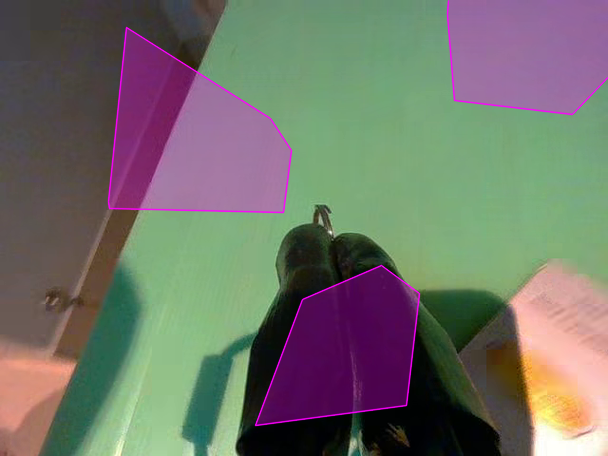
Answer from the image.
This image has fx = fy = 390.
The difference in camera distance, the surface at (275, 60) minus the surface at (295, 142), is 49mm.
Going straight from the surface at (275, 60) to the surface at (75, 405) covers 237mm.
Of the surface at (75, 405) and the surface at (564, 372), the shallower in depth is the surface at (564, 372).
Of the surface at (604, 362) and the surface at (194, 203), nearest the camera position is the surface at (604, 362).
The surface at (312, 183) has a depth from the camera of 203mm.
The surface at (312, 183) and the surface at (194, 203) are 68mm apart.
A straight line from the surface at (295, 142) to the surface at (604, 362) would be 171mm long.
